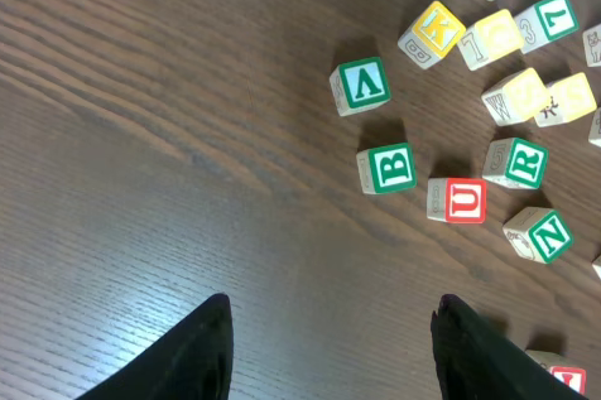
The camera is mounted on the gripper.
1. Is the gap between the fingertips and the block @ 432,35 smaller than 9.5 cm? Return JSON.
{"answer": false}
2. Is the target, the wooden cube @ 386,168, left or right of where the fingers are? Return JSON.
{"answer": "right"}
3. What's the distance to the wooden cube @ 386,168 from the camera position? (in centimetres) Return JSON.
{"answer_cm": 27.1}
